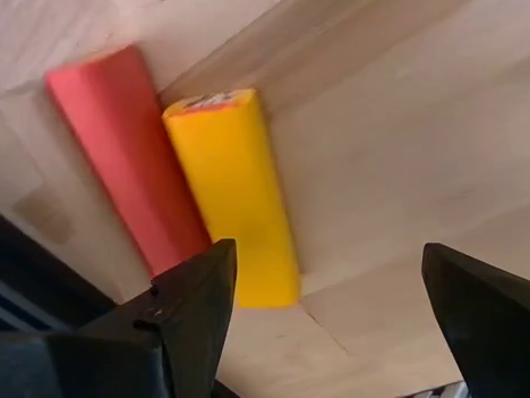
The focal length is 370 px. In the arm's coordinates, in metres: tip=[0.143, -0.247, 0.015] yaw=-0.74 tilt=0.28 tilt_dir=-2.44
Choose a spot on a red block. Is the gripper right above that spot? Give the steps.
Red block: at (126, 170)
Spot straight below the gripper: (328, 206)
Error right in the picture ≈ -0.058 m
Error up in the picture ≈ 0.027 m
Picture right, in the arm's axes = (cos(yaw), sin(yaw)) = (cos(-0.74), sin(-0.74)) = (0.738, -0.674)
Picture up, in the arm's axes = (-sin(yaw), cos(yaw)) = (0.674, 0.738)
Move = error right × picture right + error up × picture up = -0.058 × (0.738, -0.674) + 0.027 × (0.674, 0.738) = (-0.025, 0.059) m
New position = tip + move = (0.143, -0.247) + (-0.025, 0.059) = (0.118, -0.188) m
Length of the move = √((-0.025)² + 0.059²) = 0.064 m
Lined up (within 0.02 m)? 0.064 ≥ 0.02, so no
